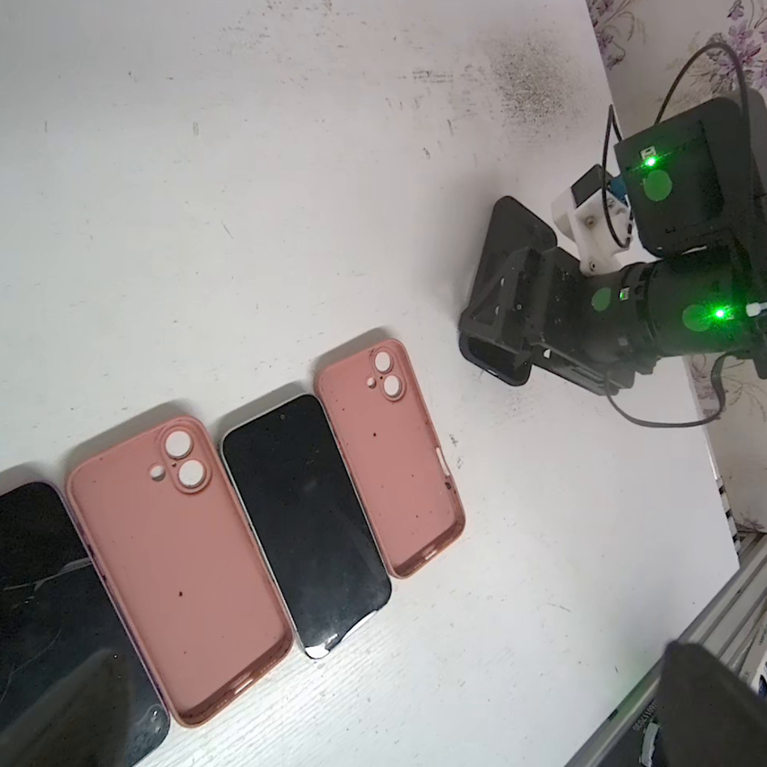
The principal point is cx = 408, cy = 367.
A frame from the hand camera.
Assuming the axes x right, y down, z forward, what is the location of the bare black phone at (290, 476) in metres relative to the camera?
(-0.070, 0.065, 0.345)

